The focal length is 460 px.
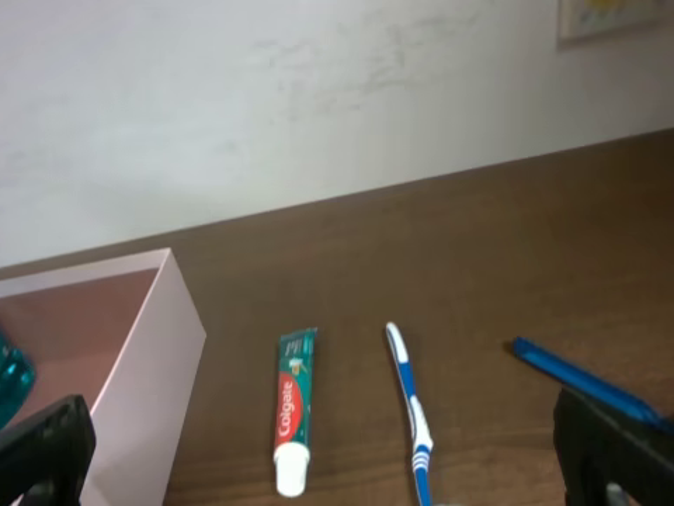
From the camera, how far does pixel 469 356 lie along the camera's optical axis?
33.3 cm

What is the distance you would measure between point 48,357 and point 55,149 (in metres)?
0.297

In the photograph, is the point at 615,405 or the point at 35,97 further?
the point at 35,97

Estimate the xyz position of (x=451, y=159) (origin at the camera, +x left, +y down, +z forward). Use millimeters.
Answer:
(-152, -125, 620)

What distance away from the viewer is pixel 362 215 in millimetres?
561

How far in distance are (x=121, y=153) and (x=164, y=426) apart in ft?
1.348

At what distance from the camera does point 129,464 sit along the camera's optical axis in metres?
0.237

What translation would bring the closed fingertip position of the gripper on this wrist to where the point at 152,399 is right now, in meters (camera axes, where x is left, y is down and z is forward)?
(0.109, 0.057, 0.181)

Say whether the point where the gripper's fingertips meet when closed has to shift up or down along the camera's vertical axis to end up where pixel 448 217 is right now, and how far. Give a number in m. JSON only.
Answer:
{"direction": "up", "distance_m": 0.075}

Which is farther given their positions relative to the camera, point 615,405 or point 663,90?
point 663,90

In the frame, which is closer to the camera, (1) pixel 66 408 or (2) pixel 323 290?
(1) pixel 66 408

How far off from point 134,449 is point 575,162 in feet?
1.895

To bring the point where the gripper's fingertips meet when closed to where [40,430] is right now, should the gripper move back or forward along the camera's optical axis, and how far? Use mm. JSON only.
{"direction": "back", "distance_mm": 19}

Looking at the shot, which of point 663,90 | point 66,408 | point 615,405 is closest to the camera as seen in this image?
point 66,408

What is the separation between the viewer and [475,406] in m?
0.295

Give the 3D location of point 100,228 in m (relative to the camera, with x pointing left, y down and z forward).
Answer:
(0.334, -0.035, 0.622)

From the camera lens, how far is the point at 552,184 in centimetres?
54.7

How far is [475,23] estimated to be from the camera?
53.8cm

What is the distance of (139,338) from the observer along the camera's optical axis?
27.3 centimetres

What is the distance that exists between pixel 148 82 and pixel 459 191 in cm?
40.3

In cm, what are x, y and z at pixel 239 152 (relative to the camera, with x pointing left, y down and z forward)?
(12.8, -13.1, 58.8)

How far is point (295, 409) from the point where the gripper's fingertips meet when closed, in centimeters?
20.6

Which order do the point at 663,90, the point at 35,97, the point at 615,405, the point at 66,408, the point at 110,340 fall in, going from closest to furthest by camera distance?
the point at 66,408, the point at 615,405, the point at 110,340, the point at 35,97, the point at 663,90

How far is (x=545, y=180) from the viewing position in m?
0.558

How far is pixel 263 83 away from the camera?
0.549m

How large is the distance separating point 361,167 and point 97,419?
1.539 feet

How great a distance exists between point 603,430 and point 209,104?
0.559 metres
